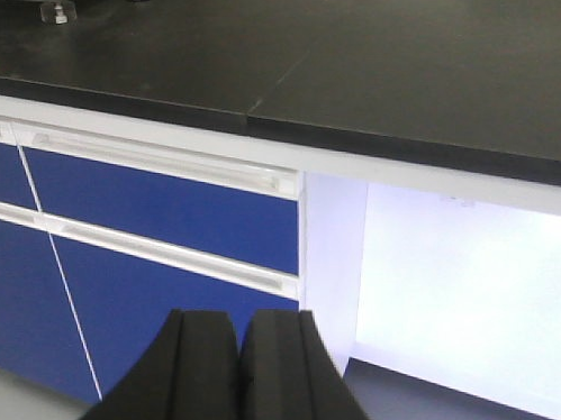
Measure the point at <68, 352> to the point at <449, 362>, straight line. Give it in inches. 31.7
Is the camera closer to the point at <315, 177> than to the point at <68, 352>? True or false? true
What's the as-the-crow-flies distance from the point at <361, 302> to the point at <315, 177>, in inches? 27.3
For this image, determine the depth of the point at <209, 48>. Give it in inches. 27.9
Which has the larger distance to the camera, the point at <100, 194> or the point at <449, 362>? point at <449, 362>
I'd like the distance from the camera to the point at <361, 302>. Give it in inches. 49.3
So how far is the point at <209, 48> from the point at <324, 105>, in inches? 8.8
